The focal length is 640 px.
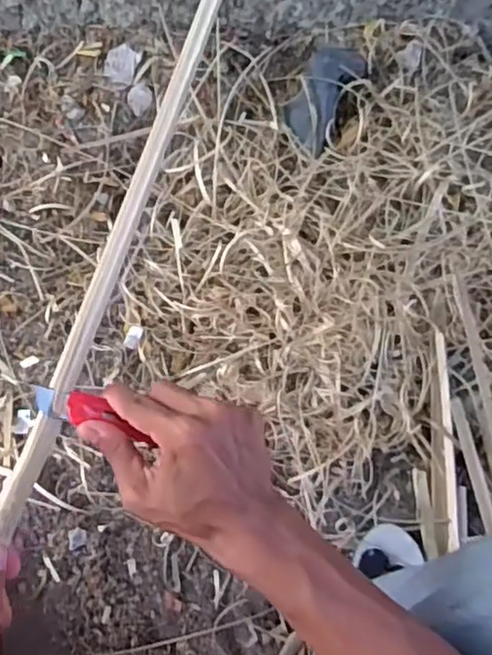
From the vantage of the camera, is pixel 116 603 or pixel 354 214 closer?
pixel 116 603

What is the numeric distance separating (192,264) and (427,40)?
57.1 cm

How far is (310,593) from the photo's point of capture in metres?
0.389

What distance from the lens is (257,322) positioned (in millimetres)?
947

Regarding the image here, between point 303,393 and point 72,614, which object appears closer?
point 72,614

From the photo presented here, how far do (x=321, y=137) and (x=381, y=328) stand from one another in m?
0.329

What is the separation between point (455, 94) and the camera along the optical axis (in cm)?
110.5

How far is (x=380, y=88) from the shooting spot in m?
1.078

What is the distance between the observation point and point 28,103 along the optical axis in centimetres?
103.9

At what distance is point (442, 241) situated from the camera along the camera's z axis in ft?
3.416

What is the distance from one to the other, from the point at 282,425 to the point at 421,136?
1.764 ft

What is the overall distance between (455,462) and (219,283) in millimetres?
419

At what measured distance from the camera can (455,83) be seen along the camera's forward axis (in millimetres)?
1111

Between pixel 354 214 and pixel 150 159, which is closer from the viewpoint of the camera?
pixel 150 159

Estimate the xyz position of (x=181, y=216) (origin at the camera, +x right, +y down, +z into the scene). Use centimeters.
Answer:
(-10.6, -17.9, 101.9)

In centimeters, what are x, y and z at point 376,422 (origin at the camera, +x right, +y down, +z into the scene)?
(17.9, 13.3, 91.6)

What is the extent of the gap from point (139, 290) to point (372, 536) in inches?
18.89

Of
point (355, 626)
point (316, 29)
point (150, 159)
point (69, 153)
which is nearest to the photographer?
point (355, 626)

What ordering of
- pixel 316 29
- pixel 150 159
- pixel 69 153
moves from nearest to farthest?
pixel 150 159 → pixel 69 153 → pixel 316 29

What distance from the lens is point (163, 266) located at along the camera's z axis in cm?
99.3

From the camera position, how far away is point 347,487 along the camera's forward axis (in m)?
0.895

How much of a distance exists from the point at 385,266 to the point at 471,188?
0.654 ft

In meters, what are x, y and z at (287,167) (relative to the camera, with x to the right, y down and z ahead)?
(0.066, -0.264, 1.059)
